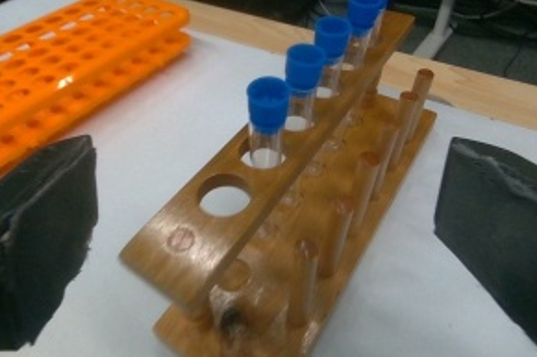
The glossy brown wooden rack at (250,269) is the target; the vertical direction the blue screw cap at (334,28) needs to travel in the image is down.
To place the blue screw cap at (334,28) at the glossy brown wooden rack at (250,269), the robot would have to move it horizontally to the left in the image.
